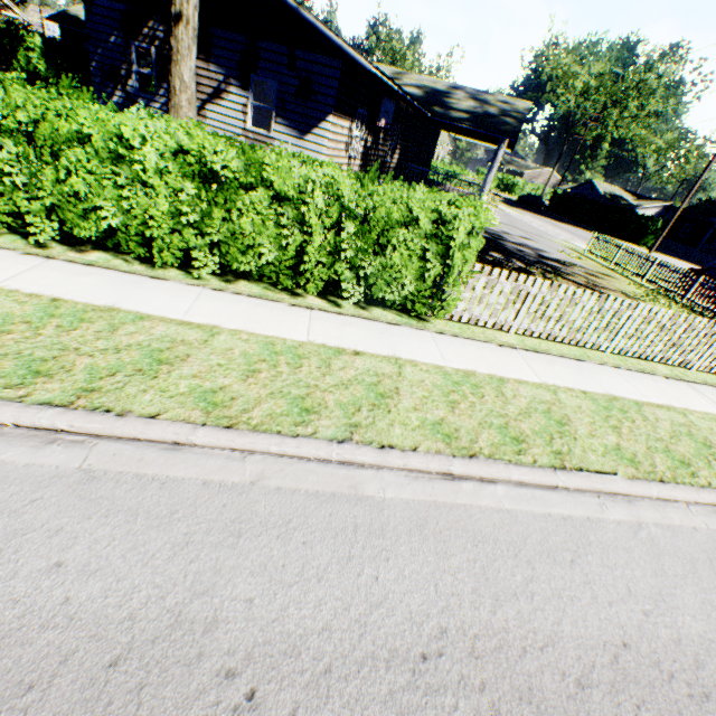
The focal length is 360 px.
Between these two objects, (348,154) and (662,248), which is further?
(662,248)

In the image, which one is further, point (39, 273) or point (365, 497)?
point (39, 273)

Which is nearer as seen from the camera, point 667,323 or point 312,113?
point 667,323

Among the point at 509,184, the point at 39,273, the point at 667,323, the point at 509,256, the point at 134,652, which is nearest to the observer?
the point at 134,652

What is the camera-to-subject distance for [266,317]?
5617 mm

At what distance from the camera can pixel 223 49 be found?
11852 millimetres

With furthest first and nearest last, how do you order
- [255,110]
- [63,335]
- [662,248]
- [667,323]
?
[662,248], [255,110], [667,323], [63,335]

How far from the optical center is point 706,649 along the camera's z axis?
298 centimetres

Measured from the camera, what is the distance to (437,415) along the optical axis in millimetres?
4570

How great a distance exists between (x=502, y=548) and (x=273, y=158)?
243 inches

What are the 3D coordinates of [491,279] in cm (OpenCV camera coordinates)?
(265, -156, 709)

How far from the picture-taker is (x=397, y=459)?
376 cm

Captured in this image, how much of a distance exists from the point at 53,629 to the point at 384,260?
230 inches

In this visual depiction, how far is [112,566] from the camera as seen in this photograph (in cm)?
244

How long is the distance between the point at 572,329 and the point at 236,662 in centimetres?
826

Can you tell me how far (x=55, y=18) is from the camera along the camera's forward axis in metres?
35.1

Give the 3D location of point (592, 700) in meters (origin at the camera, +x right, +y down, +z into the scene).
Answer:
(1.61, 2.36, 2.47)

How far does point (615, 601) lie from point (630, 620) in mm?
147

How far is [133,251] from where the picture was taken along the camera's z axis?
235 inches

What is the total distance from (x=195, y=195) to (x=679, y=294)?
20.6 meters

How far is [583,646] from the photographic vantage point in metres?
2.76

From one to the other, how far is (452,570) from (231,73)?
1542 cm

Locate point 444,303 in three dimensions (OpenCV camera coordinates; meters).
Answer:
(1.64, -1.03, 6.79)
